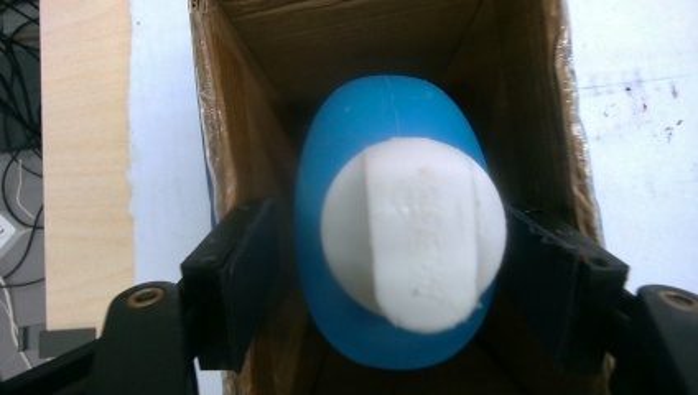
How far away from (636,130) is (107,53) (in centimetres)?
41.5

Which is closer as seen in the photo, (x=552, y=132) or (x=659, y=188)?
(x=552, y=132)

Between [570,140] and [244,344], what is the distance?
92 millimetres

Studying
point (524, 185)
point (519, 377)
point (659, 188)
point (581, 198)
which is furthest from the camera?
point (659, 188)

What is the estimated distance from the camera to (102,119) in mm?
291

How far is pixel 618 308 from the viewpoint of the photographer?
66mm

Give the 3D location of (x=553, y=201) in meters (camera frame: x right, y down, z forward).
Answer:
(0.052, 0.001, 0.091)

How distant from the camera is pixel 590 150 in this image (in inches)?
9.97

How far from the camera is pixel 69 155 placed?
0.291 meters

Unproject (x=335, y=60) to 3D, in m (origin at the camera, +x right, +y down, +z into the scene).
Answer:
(-0.006, -0.060, 0.154)

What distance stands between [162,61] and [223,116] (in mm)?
226

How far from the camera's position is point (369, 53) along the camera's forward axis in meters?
0.154

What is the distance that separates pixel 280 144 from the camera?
0.543ft

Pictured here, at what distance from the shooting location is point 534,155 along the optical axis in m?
0.109

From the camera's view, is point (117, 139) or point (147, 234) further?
point (117, 139)

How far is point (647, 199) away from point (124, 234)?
39.0 centimetres

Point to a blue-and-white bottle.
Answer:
(395, 239)

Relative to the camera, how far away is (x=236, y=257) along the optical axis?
0.068 metres
